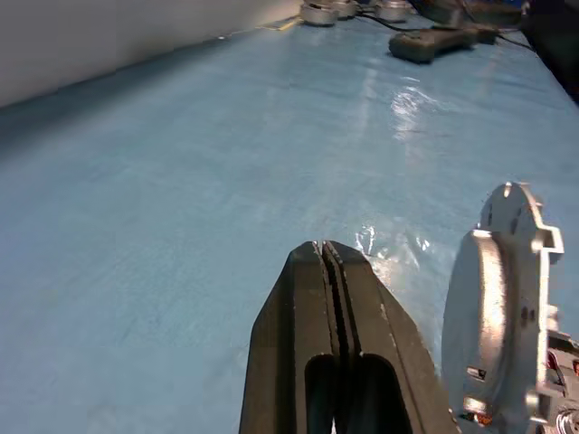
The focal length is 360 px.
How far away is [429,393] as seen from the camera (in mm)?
58

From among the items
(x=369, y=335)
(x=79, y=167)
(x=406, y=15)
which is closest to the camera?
(x=369, y=335)

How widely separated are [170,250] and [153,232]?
0.082ft

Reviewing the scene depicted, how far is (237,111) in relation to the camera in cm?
45.2

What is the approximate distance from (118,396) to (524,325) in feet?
0.571

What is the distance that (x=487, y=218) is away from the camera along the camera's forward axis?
5.42 inches

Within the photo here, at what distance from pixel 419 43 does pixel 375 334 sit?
2.394 feet

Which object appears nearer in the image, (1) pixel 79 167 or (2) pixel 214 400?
(2) pixel 214 400

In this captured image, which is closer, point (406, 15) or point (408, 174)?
point (408, 174)

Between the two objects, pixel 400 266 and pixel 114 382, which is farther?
pixel 400 266

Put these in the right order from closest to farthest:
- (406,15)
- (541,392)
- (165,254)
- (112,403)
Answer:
(541,392) < (112,403) < (165,254) < (406,15)

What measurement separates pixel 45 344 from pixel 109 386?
48 millimetres

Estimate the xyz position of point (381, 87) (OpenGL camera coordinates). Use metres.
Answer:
(0.143, 0.207, -0.554)

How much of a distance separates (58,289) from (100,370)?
0.070 metres

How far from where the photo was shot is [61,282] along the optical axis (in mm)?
224

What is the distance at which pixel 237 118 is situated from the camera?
43.5 centimetres

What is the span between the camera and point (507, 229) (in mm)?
121

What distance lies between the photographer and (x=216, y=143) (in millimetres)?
383

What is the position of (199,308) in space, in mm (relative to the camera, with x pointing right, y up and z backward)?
(-54, -54, -214)

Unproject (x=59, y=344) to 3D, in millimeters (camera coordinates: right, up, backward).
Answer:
(-124, -67, -190)

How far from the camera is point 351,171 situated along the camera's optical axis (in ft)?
1.156

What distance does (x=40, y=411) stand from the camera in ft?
0.536

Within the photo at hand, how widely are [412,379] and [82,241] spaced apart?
0.846 ft
